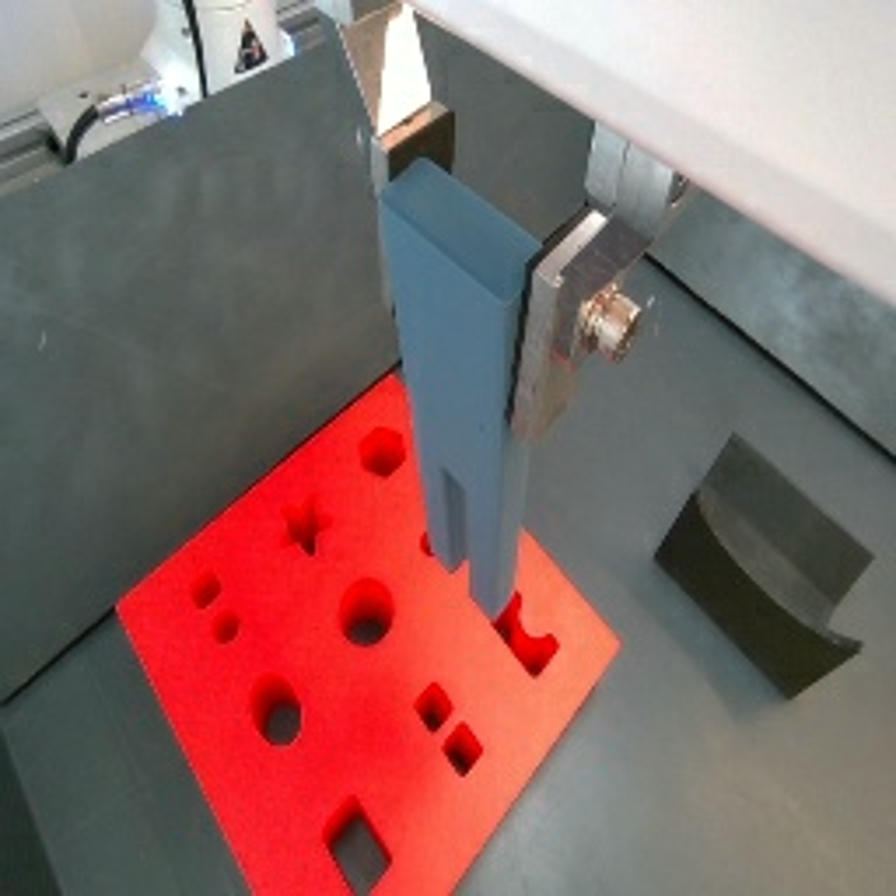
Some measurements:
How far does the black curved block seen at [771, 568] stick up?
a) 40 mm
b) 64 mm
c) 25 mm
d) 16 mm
b
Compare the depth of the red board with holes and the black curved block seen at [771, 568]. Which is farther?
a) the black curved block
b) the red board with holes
a
